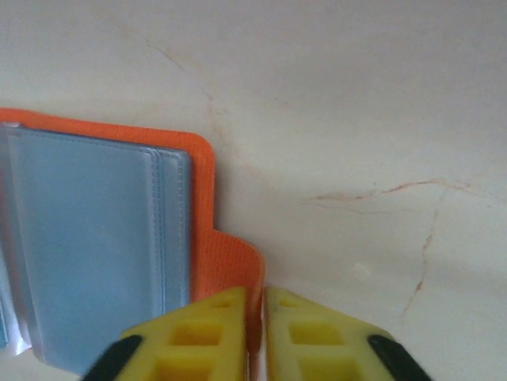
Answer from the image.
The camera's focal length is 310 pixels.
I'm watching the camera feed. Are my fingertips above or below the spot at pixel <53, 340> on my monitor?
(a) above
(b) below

a

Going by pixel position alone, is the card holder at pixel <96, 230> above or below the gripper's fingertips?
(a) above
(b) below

a

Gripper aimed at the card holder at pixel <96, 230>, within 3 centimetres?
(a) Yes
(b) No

b

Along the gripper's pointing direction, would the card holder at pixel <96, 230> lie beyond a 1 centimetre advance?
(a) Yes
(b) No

a

